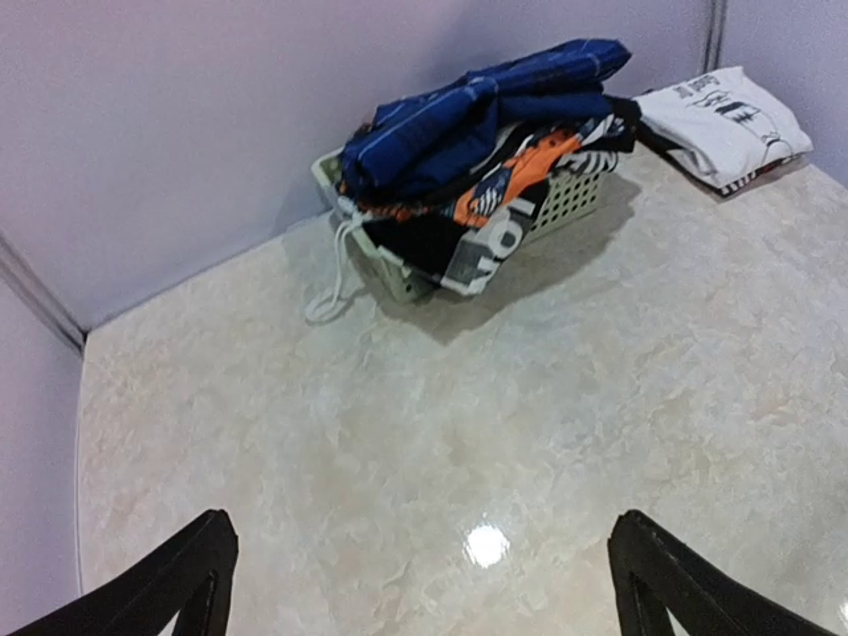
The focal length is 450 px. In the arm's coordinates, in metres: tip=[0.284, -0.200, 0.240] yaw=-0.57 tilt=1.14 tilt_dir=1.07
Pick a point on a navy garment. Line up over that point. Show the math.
Navy garment: pixel (428, 138)
Spot straight below the gripper: (470, 601)
Gap right in the image ≈ -0.004 m
Gap up in the image ≈ 0.305 m
Image right, in the arm's axes = (cos(yaw), sin(yaw)) = (cos(-0.57), sin(-0.57)) = (0.842, -0.540)
Image up, in the arm's axes = (-sin(yaw), cos(yaw)) = (0.540, 0.842)
Move = gap right × image right + gap up × image up = -0.004 × (0.842, -0.540) + 0.305 × (0.540, 0.842) = (0.161, 0.259) m
New position = tip + move = (0.284, -0.200) + (0.161, 0.259) = (0.445, 0.059) m
Length of the move = √(0.161² + 0.259²) = 0.305 m
Lined up before moving (within 0.02 m)? 0.305 ≥ 0.02, so no
